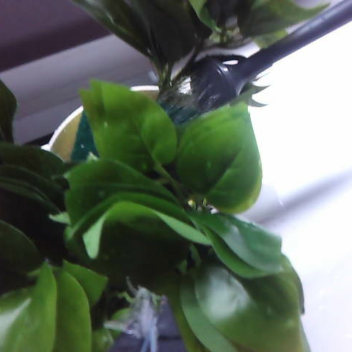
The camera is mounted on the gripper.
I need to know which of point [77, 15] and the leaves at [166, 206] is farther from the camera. point [77, 15]
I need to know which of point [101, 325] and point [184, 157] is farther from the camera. point [184, 157]
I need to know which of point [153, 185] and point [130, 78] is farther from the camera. point [130, 78]
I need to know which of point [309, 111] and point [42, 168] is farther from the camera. point [309, 111]
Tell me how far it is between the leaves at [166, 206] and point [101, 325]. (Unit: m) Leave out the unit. 0.057
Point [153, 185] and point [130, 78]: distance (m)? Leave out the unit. 0.408
